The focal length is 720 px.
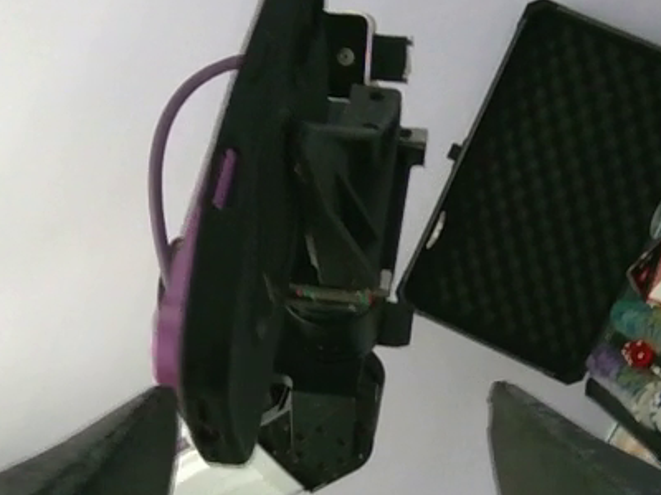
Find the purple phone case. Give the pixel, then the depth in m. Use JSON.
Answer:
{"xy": [180, 274], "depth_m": 0.163}

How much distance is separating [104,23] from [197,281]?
2.255 feet

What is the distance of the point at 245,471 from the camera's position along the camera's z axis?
42.5 cm

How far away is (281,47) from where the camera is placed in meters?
0.204

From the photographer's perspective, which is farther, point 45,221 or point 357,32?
point 45,221

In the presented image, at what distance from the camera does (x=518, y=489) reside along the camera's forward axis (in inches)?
4.71

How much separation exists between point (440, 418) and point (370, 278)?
579 mm

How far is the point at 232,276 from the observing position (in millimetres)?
164

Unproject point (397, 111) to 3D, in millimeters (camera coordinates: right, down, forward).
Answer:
(29, -58, 315)

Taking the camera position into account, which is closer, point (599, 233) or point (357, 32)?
point (357, 32)

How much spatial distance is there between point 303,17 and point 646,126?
1.895 feet

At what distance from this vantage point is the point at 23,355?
830mm

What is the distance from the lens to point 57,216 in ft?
2.637

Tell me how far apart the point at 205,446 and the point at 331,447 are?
227mm

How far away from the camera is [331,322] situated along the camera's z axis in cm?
35.8

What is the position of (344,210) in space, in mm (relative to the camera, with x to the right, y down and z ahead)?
(5, -13, 268)

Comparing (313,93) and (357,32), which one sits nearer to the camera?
(313,93)

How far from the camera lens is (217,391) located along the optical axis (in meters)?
0.162
